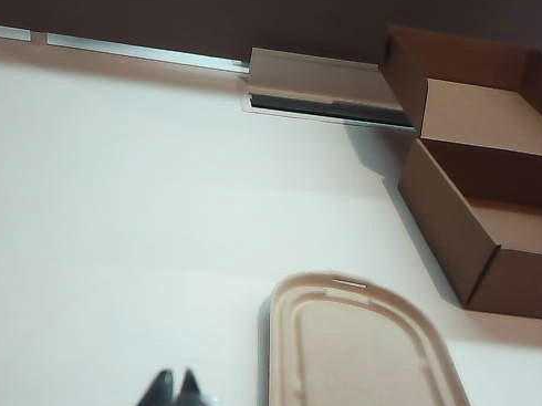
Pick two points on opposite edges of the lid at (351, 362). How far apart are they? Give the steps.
Actual span ≈ 12.9 cm
Edge pixels: (267, 362), (452, 362)
Apparent span = 452 - 267 = 185 px
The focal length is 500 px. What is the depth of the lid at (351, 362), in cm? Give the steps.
Depth = focal length · actual span / apparent span = 500 · 12.9 / 185 = 34.9 cm
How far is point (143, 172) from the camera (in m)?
0.500
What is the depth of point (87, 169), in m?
0.488
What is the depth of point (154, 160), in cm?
52.3
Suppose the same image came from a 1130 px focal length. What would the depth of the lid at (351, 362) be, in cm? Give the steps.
Depth = focal length · actual span / apparent span = 1130 · 12.9 / 185 = 78.8 cm
